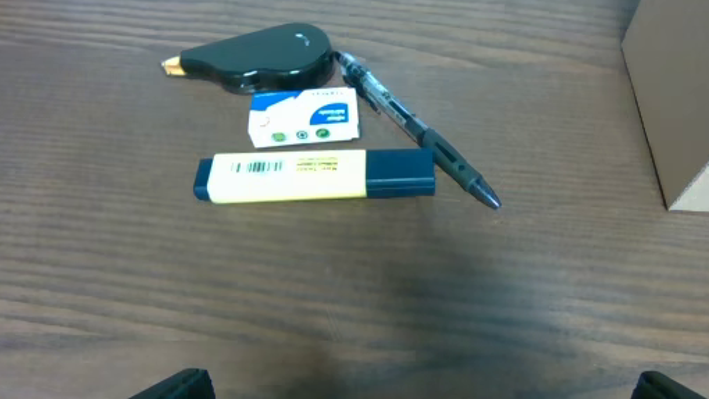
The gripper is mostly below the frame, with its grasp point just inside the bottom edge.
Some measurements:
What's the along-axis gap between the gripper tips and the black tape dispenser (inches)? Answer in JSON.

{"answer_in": 7.9}

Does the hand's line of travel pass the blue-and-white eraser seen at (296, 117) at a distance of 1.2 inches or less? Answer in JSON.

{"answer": false}

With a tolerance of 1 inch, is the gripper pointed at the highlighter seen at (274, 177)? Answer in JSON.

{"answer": false}

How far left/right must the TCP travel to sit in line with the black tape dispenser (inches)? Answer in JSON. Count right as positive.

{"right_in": -3.2}

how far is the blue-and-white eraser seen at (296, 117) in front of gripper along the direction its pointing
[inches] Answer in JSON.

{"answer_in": 6.5}

